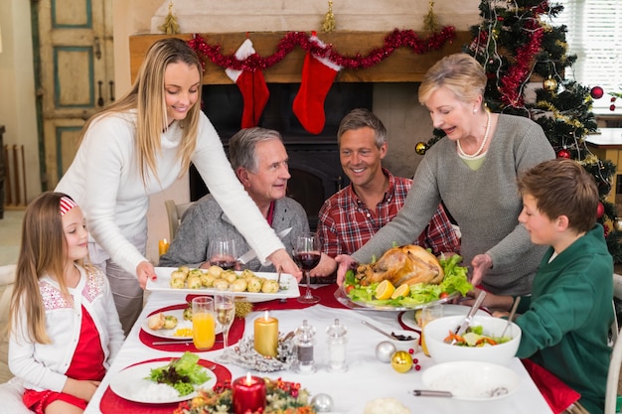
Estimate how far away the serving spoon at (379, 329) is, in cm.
187.0
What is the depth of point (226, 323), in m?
1.821
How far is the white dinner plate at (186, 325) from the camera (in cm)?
194.6
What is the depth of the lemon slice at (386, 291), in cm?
202.1
